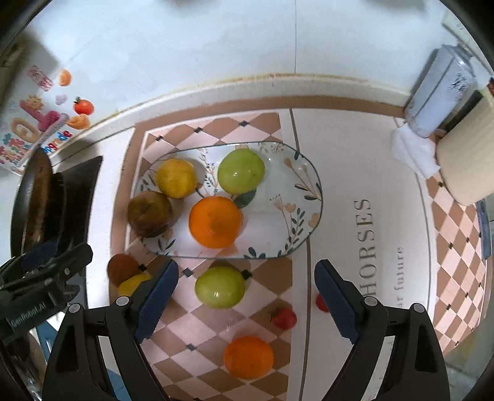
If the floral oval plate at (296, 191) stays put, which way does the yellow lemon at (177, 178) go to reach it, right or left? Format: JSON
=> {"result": "right"}
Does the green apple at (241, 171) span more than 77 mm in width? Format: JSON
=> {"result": false}
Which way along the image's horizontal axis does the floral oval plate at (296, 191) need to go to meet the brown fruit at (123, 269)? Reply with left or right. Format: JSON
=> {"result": "left"}
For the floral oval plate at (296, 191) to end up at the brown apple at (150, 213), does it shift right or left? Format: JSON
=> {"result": "left"}
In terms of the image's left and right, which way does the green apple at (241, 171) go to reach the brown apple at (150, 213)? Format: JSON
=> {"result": "left"}
